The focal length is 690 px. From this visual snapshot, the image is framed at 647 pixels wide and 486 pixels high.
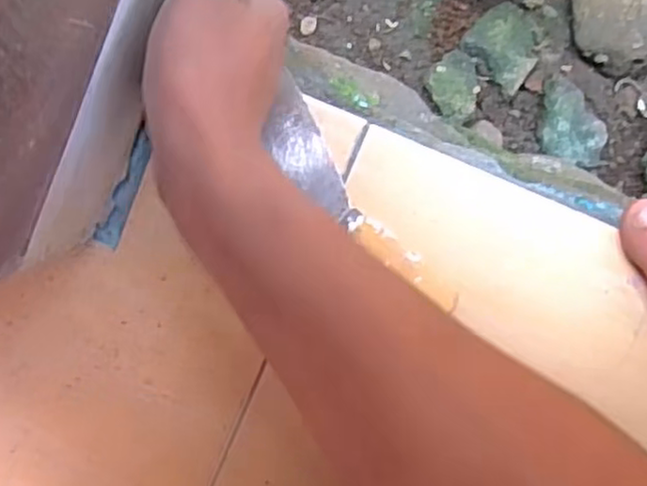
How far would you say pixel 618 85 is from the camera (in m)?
0.846

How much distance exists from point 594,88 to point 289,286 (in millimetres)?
683

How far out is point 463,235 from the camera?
41.7cm

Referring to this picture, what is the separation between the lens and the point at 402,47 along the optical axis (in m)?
0.813

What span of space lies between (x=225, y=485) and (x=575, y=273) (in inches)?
9.65

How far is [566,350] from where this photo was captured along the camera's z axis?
0.420m

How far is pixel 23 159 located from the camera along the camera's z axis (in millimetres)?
239

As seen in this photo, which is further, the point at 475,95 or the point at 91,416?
the point at 475,95

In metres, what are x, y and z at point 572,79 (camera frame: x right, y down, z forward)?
(0.290, -0.193, 0.831)

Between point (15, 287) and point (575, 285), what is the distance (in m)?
0.332

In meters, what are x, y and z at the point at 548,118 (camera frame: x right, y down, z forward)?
(0.259, -0.145, 0.818)

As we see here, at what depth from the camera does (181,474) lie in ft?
1.419

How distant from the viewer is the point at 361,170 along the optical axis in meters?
0.408

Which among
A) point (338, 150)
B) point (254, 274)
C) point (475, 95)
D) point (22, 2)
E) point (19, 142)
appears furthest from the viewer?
point (475, 95)

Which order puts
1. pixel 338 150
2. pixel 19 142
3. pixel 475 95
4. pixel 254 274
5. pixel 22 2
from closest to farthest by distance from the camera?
pixel 22 2, pixel 19 142, pixel 254 274, pixel 338 150, pixel 475 95

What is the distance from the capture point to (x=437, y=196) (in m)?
0.414

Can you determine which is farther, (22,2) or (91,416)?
(91,416)

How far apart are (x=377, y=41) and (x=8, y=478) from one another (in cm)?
60.0

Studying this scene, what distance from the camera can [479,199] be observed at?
41.1 centimetres

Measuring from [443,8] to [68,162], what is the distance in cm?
63.4

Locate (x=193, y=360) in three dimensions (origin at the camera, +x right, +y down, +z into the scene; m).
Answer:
(-0.080, 0.071, 0.419)

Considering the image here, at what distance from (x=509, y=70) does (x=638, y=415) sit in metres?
0.472

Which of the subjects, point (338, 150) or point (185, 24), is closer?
point (185, 24)
